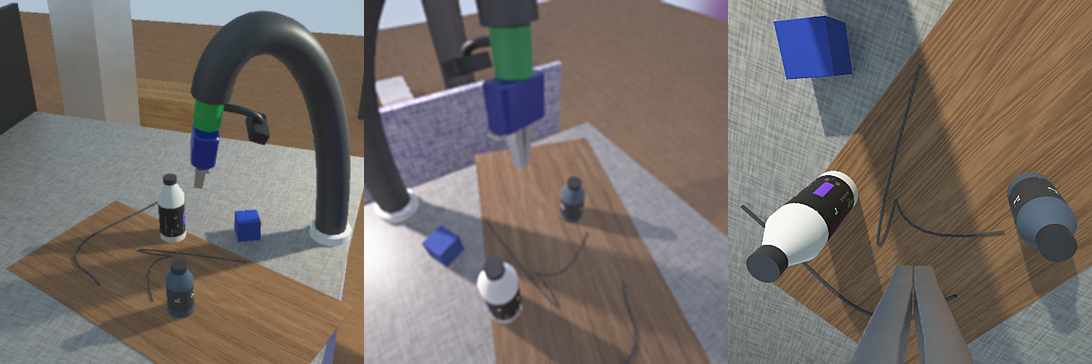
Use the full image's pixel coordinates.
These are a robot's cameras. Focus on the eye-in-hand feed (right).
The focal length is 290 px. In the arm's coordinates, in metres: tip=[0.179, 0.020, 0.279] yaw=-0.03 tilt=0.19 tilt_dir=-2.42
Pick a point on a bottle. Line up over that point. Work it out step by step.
Bottle: pixel (1043, 216)
Spot straight below the gripper: (940, 154)
Error right in the image ≈ 0.097 m
Error up in the image ≈ -0.024 m
Image right, in the arm's axes = (cos(yaw), sin(yaw)) = (cos(-0.03), sin(-0.03)) = (1.000, -0.030)
Image up, in the arm's axes = (-sin(yaw), cos(yaw)) = (0.030, 1.000)
Move = error right × image right + error up × image up = 0.097 × (1.000, -0.030) + (-0.024) × (0.030, 1.000) = (0.096, -0.027) m
Goal = tip + move = (0.179, 0.020) + (0.096, -0.027) = (0.275, -0.007) m
Distance to move = √(0.096² + (-0.027)²) = 0.100 m
Lined up before moving (within 0.02 m)? 0.100 ≥ 0.02, so no
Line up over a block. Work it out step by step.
Block: pixel (813, 47)
Spot straight below the gripper: (940, 154)
Error right in the image ≈ -0.120 m
Error up in the image ≈ 0.112 m
Image right, in the arm's axes = (cos(yaw), sin(yaw)) = (cos(-0.03), sin(-0.03)) = (1.000, -0.030)
Image up, in the arm's axes = (-sin(yaw), cos(yaw)) = (0.030, 1.000)
Move = error right × image right + error up × image up = -0.120 × (1.000, -0.030) + 0.112 × (0.030, 1.000) = (-0.117, 0.116) m
Goal = tip + move = (0.179, 0.020) + (-0.117, 0.116) = (0.062, 0.136) m
Distance to move = √((-0.117)² + 0.116²) = 0.165 m
Lined up before moving (within 0.02 m)? 0.165 ≥ 0.02, so no
